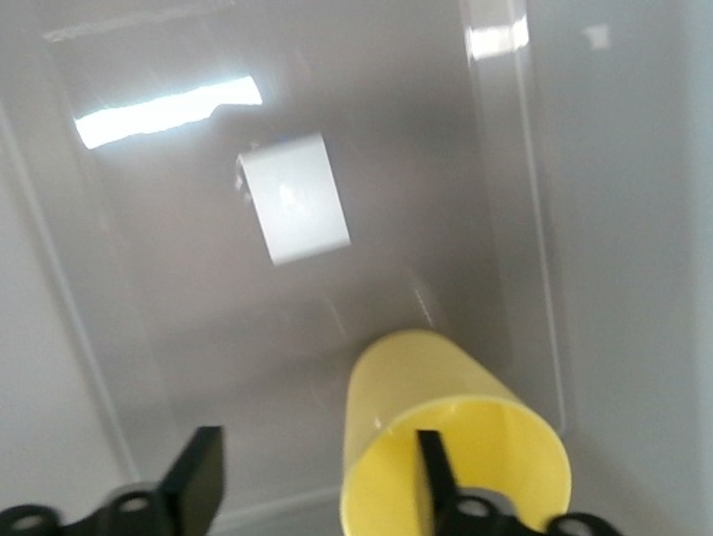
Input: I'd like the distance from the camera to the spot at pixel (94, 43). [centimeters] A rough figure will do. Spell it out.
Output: twenty-one centimetres
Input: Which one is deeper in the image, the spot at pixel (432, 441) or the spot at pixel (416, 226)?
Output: the spot at pixel (416, 226)
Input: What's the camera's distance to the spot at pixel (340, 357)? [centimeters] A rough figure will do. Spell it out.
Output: twenty-five centimetres
